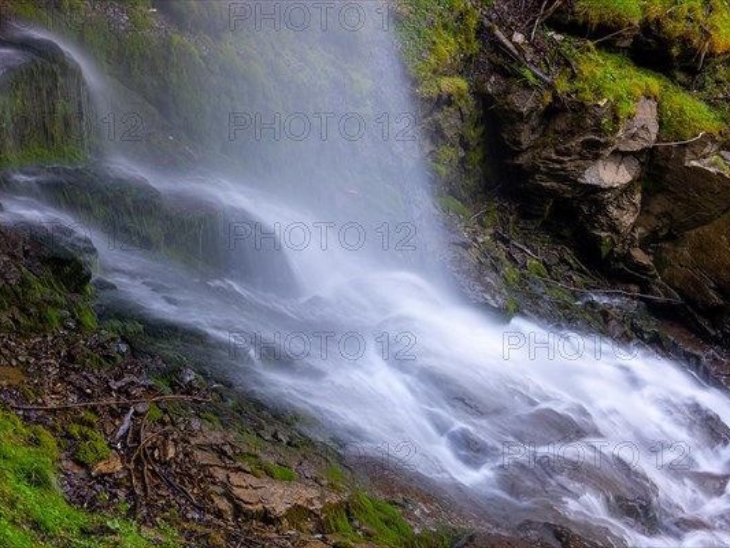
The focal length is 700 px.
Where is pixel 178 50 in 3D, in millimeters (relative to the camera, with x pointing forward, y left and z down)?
(9852, 2627, -3158)

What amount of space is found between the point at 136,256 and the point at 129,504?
4360mm

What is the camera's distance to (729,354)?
496 inches

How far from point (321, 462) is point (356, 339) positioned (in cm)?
319

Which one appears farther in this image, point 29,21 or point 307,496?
point 29,21

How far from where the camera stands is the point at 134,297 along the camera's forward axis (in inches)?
272

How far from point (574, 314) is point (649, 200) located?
2.87m

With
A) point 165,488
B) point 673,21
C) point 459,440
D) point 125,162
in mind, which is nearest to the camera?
point 165,488

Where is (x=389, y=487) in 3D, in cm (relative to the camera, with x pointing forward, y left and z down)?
(583, -21, 178)

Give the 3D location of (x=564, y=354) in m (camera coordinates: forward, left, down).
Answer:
(10.39, -2.97, 1.19)

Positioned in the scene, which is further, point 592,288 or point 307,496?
point 592,288

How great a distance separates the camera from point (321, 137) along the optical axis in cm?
1120

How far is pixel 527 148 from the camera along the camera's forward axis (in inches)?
460

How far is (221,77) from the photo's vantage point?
33.6ft

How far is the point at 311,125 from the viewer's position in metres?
11.1

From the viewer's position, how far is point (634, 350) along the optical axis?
11.5 m

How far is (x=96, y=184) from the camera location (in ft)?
26.2

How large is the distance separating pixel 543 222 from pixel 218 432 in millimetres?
9059

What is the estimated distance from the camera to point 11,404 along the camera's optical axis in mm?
4212

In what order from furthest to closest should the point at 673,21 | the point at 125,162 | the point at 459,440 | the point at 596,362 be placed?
the point at 673,21 → the point at 596,362 → the point at 125,162 → the point at 459,440

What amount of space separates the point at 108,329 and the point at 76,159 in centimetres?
328

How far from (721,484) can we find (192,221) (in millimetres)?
7136

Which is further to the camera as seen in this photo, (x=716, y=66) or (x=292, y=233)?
(x=716, y=66)
